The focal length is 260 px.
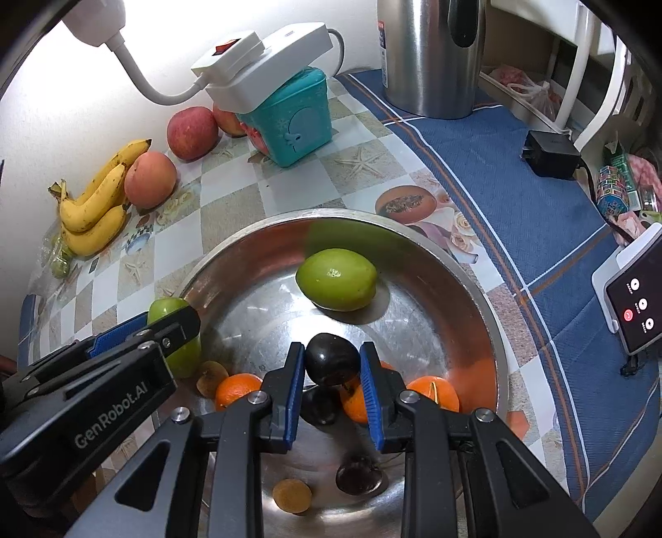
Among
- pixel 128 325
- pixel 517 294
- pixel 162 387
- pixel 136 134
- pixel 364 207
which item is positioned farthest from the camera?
pixel 136 134

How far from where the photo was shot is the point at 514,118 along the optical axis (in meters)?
0.227

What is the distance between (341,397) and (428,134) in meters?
0.265

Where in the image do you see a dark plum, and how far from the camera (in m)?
(331, 359), 0.109 m

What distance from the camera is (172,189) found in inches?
10.06

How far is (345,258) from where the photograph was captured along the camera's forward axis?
15.1cm

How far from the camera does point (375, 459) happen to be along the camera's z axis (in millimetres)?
134

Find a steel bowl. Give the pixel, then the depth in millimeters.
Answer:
(331, 215), 165 millimeters

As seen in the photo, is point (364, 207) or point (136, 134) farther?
point (136, 134)

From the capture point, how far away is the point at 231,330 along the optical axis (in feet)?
0.592

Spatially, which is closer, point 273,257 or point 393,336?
point 393,336

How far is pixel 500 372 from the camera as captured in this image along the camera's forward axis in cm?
11.2

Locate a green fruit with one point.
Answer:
(336,279)

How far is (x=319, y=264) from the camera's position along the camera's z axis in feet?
0.507

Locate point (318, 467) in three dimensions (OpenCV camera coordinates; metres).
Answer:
(-0.007, 0.122, 0.137)

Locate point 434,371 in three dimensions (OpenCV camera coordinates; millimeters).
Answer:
(68, 56, 147)

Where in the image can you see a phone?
(637,290)

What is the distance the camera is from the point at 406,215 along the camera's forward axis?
0.193 m

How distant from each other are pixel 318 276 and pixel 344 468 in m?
0.119

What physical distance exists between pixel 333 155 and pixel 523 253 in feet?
0.655

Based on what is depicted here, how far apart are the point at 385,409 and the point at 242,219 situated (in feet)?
0.664
